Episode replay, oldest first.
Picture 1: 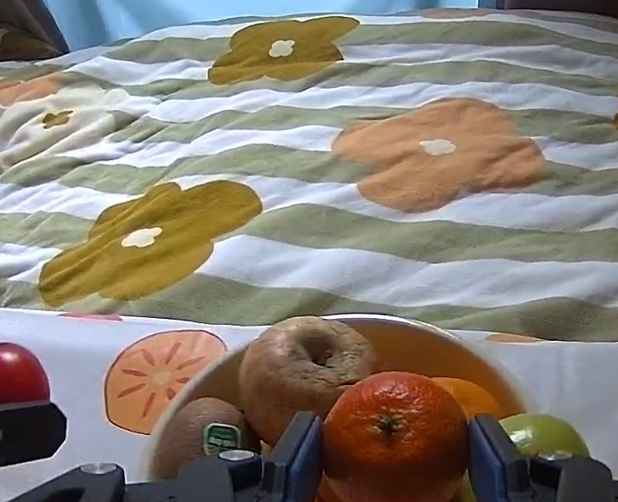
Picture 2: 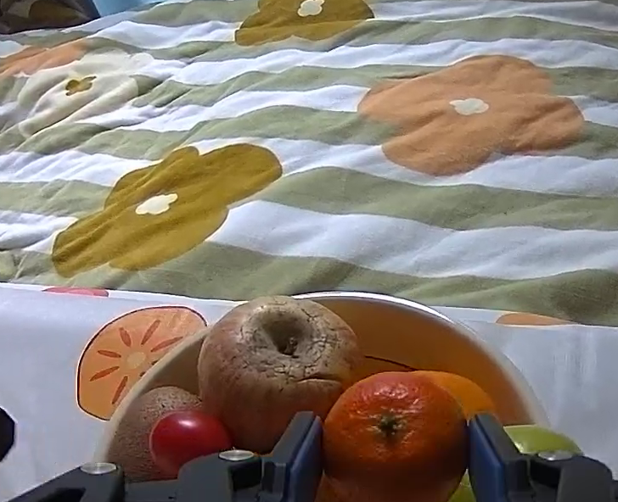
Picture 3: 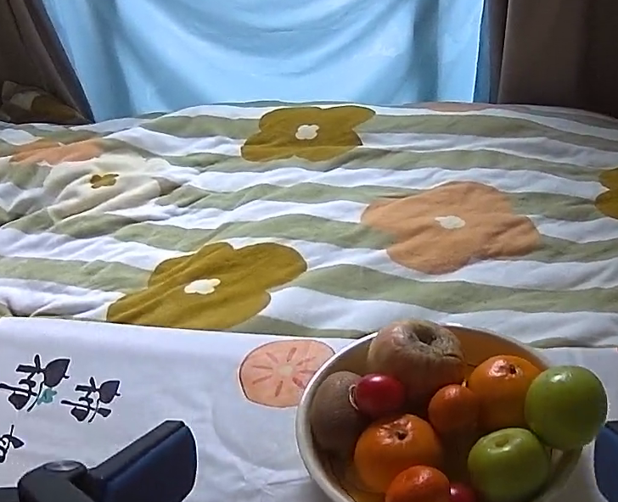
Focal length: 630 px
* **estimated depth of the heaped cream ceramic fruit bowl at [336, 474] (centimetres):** 41
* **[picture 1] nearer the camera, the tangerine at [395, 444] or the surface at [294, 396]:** tangerine at [395, 444]
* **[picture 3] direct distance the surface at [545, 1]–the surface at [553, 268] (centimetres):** 81
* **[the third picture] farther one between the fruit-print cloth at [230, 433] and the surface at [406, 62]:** surface at [406, 62]
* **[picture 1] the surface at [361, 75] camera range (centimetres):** 104
